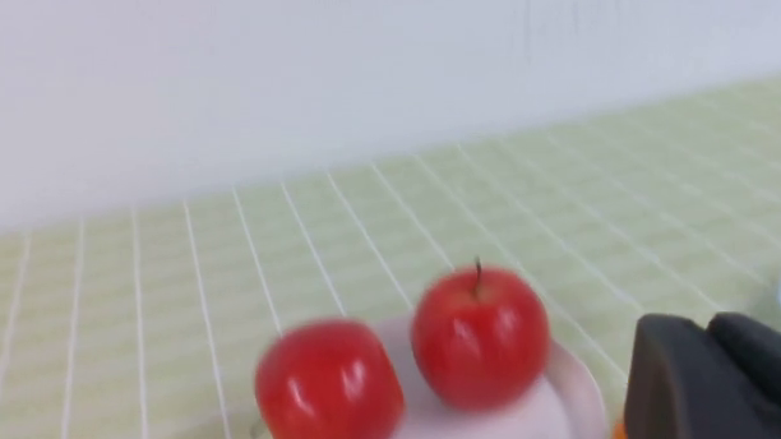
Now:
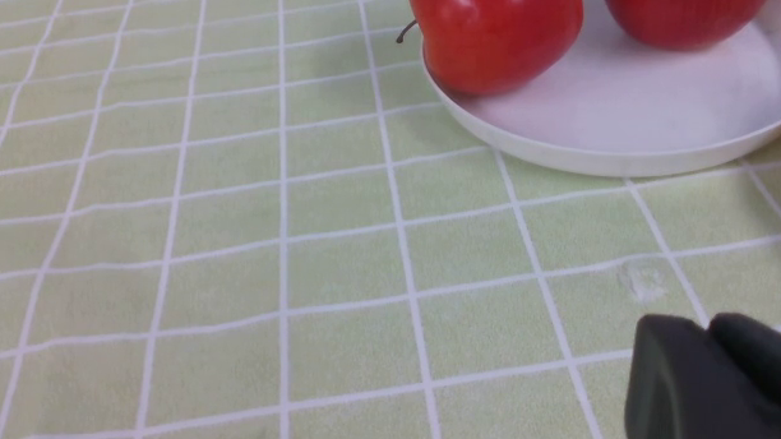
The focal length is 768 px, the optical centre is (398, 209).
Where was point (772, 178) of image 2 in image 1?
out of view
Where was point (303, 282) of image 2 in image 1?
out of view
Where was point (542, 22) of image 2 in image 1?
[371, 415]
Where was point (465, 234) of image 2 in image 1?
out of view
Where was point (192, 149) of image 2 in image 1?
out of view
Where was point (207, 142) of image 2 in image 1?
out of view
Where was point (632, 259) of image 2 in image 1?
out of view
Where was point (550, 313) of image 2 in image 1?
out of view
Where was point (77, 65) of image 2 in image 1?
out of view
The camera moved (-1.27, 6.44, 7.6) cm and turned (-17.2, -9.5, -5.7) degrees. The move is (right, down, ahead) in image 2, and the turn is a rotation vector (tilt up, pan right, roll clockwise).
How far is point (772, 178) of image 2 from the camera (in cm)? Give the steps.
Same point in image 1: out of view, so can't triangulate
Depth by eye ≈ 30.8 cm
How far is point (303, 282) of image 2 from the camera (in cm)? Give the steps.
Same point in image 1: out of view, so can't triangulate
Depth by eye ≈ 29.8 cm
